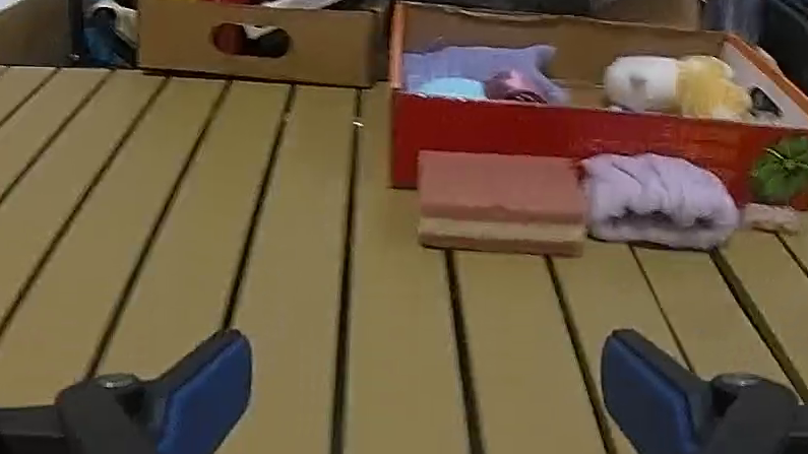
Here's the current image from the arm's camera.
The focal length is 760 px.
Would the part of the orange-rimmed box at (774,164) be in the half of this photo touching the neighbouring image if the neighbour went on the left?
No
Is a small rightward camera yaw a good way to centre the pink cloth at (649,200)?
Yes
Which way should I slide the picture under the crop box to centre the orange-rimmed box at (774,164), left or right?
Left
